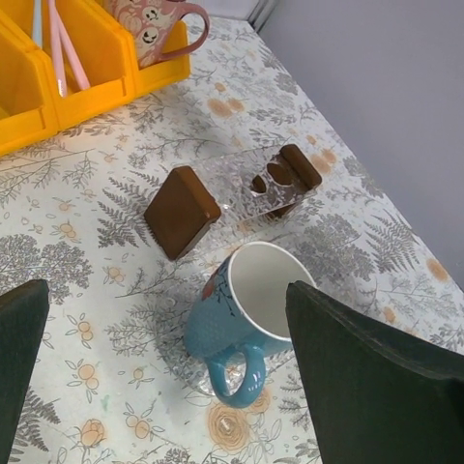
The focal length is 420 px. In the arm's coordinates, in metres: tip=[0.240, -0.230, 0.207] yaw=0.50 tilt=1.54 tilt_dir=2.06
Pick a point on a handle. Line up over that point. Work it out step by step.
Handle: at (247, 393)
Going straight down, the gripper lands at: (50, 420)
Offset right in the picture ≈ 0.109 m
Offset up in the picture ≈ 0.010 m
Picture right, in the arm's axes = (cos(yaw), sin(yaw)) = (cos(0.50), sin(0.50)) = (0.878, 0.479)
Picture up, in the arm's axes = (-sin(yaw), cos(yaw)) = (-0.479, 0.878)
Move = offset right × picture right + offset up × picture up = 0.109 × (0.878, 0.479) + 0.010 × (-0.479, 0.878) = (0.091, 0.061) m
Goal = tip + move = (0.240, -0.230) + (0.091, 0.061) = (0.331, -0.169) m
Distance to move = √(0.091² + 0.061²) = 0.110 m
Lined up before moving (within 0.02 m)? 0.110 ≥ 0.02, so no
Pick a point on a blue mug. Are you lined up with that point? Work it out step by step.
Blue mug: at (236, 324)
Going straight down, the gripper lands at: (50, 420)
Offset right in the picture ≈ 0.099 m
Offset up in the picture ≈ 0.053 m
Picture right, in the arm's axes = (cos(yaw), sin(yaw)) = (cos(0.50), sin(0.50)) = (0.878, 0.479)
Picture up, in the arm's axes = (-sin(yaw), cos(yaw)) = (-0.479, 0.878)
Move = offset right × picture right + offset up × picture up = 0.099 × (0.878, 0.479) + 0.053 × (-0.479, 0.878) = (0.062, 0.094) m
Goal = tip + move = (0.240, -0.230) + (0.062, 0.094) = (0.302, -0.136) m
Distance to move = √(0.062² + 0.094²) = 0.113 m
Lined up (within 0.02 m)? 0.113 ≥ 0.02, so no
